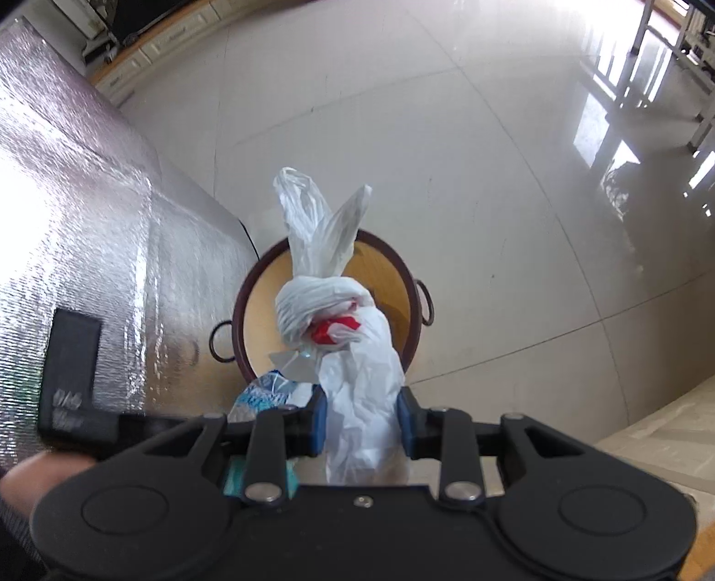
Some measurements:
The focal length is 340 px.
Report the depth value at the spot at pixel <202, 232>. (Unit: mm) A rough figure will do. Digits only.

574

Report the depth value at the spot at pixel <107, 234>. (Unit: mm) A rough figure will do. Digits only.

350

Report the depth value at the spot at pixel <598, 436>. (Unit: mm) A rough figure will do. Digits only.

478

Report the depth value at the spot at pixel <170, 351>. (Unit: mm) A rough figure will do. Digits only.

419

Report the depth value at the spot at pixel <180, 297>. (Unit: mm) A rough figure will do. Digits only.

470

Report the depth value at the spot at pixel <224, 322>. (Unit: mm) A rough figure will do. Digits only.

566

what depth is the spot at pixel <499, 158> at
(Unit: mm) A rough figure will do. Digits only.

710

